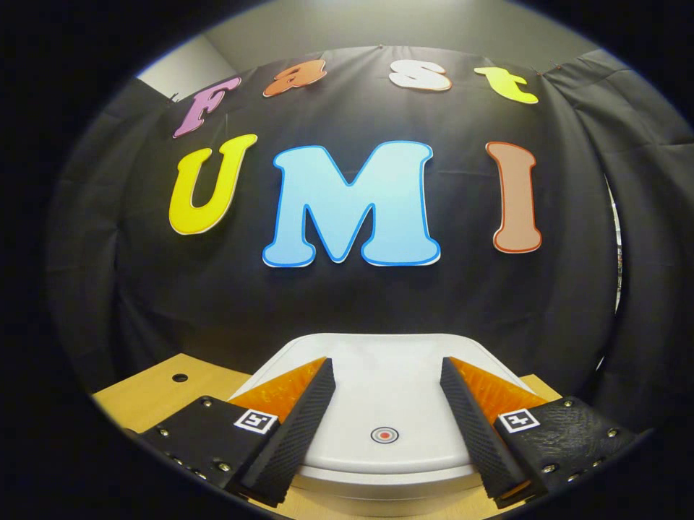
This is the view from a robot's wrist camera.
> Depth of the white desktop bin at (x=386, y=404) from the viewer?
It's roughly 12.0 centimeters from the lens.
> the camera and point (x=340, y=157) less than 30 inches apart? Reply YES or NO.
YES
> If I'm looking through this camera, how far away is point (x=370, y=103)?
Point (x=370, y=103) sits about 45.0 centimeters away.
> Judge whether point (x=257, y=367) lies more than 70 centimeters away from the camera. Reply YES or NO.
NO
